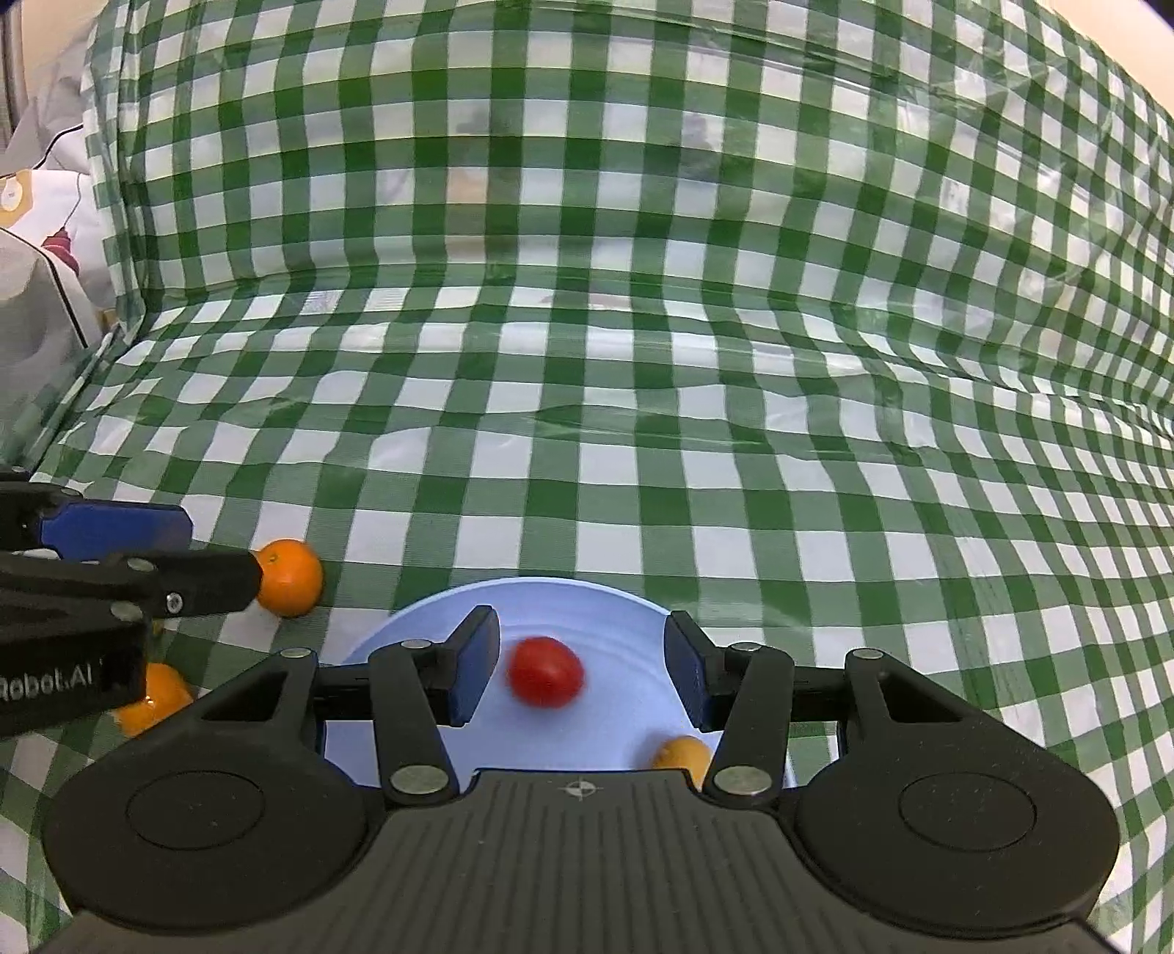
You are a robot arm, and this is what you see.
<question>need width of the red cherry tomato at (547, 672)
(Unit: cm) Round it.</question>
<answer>My estimate is 3 cm.</answer>
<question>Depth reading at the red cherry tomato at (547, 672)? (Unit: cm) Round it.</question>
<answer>It's roughly 21 cm from the lens.</answer>
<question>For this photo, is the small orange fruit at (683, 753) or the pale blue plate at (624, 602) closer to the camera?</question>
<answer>The small orange fruit is closest.</answer>
